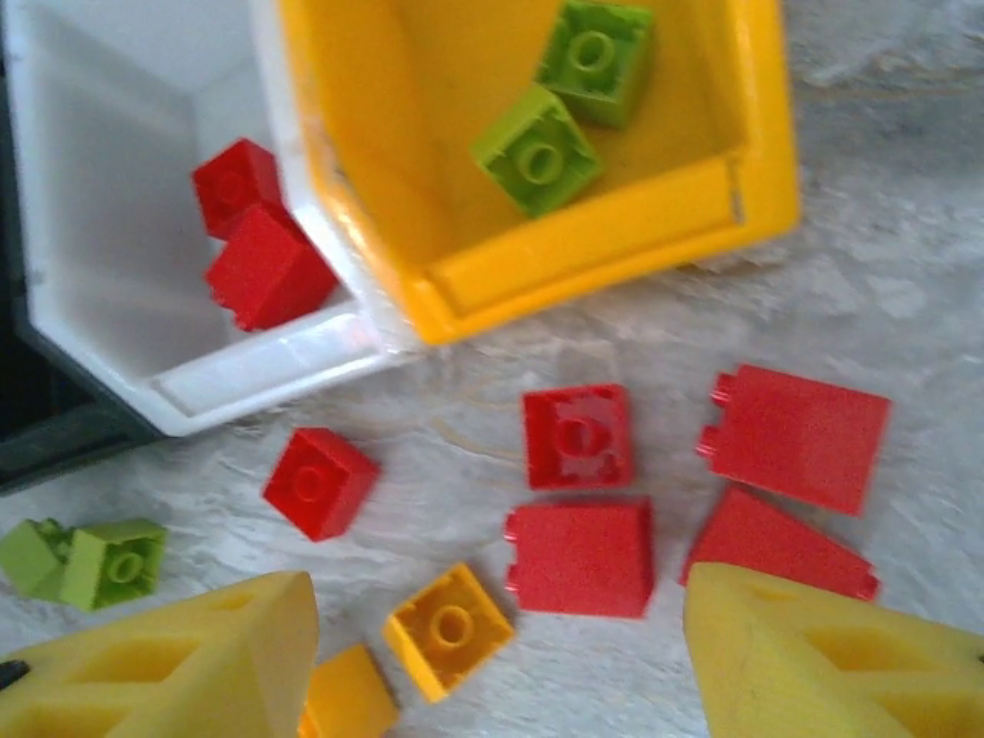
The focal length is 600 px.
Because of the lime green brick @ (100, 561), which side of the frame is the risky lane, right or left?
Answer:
left
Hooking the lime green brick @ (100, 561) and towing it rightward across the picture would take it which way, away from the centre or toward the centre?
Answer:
toward the centre
